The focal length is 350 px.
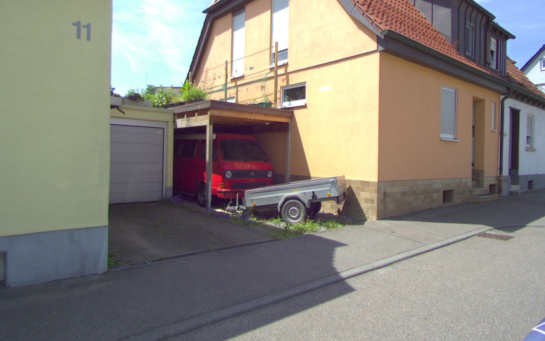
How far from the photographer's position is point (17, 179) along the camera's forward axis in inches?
143

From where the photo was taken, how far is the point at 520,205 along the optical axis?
33.8 ft

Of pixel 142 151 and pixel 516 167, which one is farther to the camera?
pixel 516 167

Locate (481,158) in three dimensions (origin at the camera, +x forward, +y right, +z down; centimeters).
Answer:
(1184, 683, -38)

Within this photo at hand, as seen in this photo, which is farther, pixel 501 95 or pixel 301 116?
pixel 501 95

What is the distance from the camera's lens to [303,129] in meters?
9.57

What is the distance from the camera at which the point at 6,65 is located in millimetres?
3480

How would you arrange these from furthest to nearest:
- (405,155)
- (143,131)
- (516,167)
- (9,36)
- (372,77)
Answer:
(516,167) > (143,131) > (405,155) > (372,77) > (9,36)

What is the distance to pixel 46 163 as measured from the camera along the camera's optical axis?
148 inches

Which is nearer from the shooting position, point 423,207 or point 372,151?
point 372,151

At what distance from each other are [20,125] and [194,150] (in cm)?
669

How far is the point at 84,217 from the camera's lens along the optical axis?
7100 mm

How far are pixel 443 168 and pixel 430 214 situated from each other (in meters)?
1.91

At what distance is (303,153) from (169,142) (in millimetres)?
4802

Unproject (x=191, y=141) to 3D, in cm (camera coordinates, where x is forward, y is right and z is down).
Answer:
(1039, -240, -82)

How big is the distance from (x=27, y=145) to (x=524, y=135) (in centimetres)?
1643

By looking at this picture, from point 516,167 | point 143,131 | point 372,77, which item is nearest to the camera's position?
point 372,77

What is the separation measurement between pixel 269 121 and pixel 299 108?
1008 mm

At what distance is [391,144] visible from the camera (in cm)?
814

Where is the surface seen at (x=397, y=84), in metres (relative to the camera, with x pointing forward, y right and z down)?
(8.22, 2.89, -1.92)

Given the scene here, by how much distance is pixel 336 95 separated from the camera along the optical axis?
8.70 metres

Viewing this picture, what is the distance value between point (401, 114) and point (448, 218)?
249 centimetres

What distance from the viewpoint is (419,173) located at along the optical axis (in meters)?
9.02
